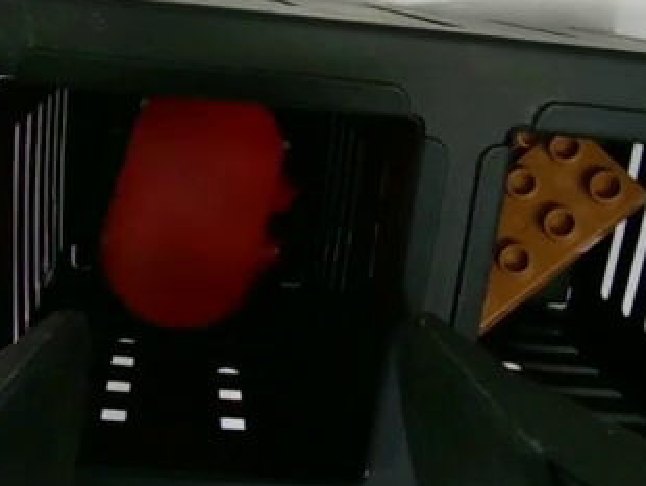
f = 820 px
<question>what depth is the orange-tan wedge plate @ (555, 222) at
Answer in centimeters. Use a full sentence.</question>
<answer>The orange-tan wedge plate @ (555, 222) is at a depth of 23.9 cm.</answer>
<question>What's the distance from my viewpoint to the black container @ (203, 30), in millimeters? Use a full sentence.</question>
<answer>In camera coordinates, the black container @ (203, 30) has a depth of 137 mm.</answer>
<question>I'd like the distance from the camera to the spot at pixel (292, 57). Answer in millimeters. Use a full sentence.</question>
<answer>The spot at pixel (292, 57) has a depth from the camera of 141 mm.</answer>
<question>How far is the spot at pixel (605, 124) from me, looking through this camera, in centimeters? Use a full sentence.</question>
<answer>The depth of the spot at pixel (605, 124) is 15.2 cm.</answer>
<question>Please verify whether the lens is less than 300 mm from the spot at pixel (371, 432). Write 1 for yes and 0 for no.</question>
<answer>1</answer>
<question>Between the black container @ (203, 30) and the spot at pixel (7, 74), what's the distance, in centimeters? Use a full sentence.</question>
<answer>The 3D distance between the black container @ (203, 30) and the spot at pixel (7, 74) comes to 3.4 cm.</answer>
